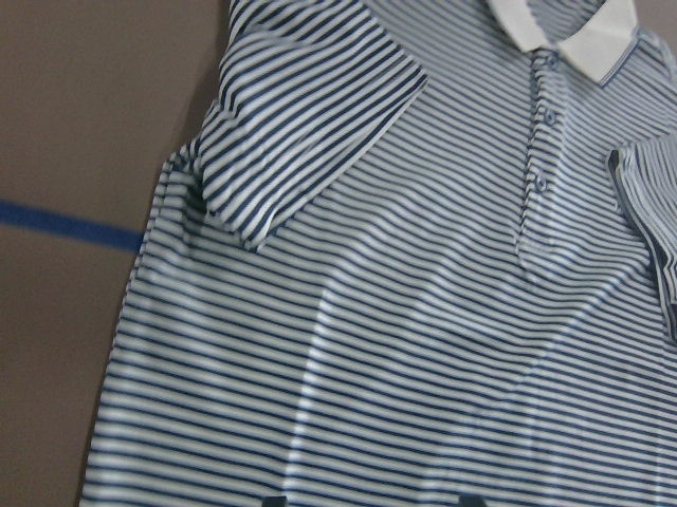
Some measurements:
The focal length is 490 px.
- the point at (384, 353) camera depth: 26.9 cm
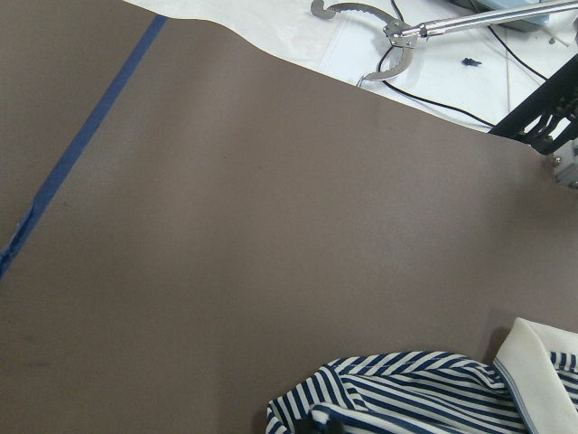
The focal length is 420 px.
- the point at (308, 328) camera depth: 26.6 cm
